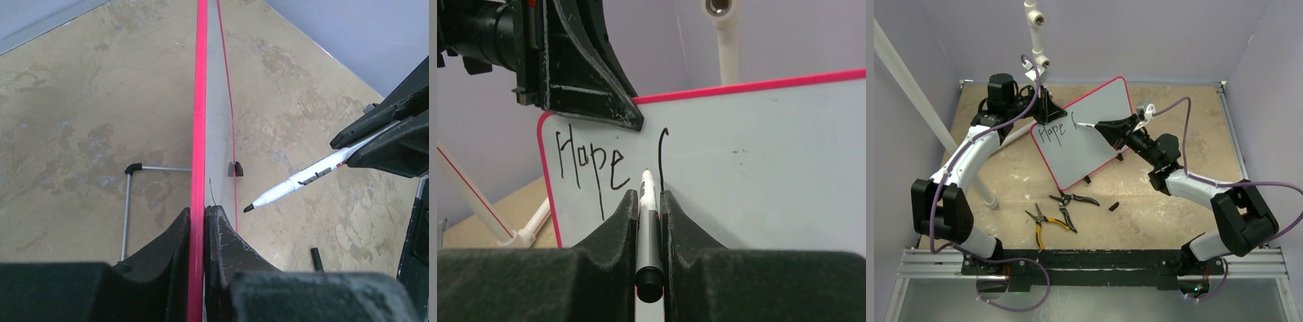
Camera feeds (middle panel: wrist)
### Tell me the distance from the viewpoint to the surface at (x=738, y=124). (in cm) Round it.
Roughly 20 cm.

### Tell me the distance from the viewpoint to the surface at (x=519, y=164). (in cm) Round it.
Roughly 72 cm.

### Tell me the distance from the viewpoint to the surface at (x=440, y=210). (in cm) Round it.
Roughly 66 cm.

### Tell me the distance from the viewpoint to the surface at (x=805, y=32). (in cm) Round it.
Roughly 51 cm.

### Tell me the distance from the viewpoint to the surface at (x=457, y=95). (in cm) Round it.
Roughly 60 cm.

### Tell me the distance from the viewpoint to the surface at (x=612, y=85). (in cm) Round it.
Roughly 23 cm.

